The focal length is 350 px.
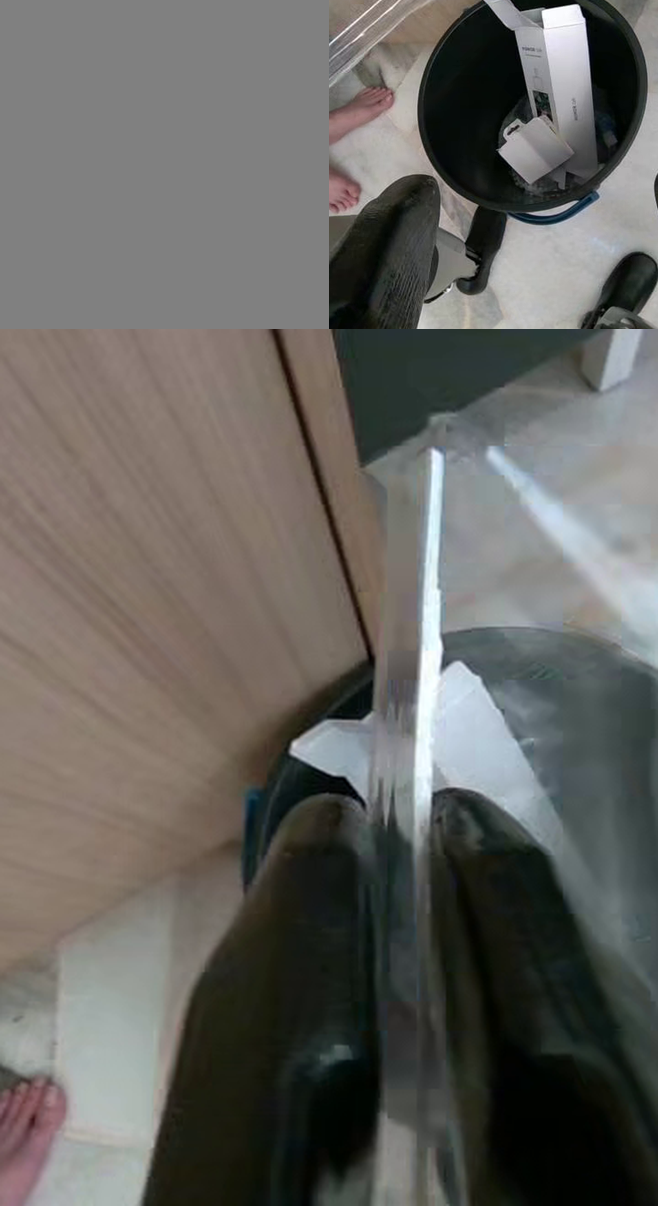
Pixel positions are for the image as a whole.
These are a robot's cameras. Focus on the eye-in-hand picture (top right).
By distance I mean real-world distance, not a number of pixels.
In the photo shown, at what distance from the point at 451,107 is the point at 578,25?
21.3 centimetres

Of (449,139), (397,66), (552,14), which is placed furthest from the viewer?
(397,66)

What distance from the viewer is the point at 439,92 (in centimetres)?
49.6

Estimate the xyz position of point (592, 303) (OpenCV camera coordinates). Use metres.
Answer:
(0.175, 0.247, 0.603)

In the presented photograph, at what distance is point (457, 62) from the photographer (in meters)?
0.499

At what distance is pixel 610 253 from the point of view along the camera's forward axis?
603 millimetres

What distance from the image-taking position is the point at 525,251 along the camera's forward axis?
66.2 cm

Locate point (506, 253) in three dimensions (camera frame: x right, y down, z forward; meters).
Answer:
(0.026, 0.173, 0.676)

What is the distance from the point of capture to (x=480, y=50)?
1.674 feet

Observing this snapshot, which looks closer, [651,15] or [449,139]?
[449,139]

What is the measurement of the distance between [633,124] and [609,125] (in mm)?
252

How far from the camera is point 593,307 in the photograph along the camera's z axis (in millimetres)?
603

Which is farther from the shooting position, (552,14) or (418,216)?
(552,14)

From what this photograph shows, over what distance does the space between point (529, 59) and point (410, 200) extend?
0.447 meters

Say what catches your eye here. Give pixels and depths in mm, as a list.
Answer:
- black rubbish bin (442, 75): 489 mm

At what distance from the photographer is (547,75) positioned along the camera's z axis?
0.486 meters

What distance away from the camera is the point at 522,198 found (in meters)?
0.557

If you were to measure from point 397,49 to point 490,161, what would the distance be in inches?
17.36
